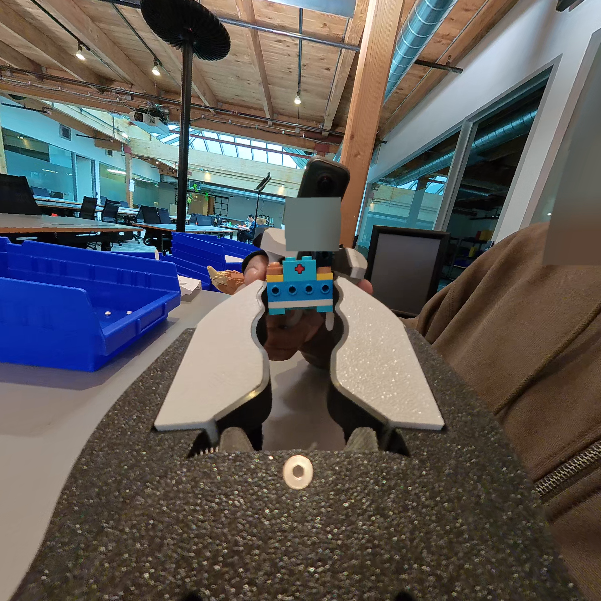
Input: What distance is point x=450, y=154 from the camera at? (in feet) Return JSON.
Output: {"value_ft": 11.3}
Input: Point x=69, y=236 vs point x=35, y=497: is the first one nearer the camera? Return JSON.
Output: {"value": false}
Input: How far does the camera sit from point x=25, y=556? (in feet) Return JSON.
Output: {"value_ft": 0.5}
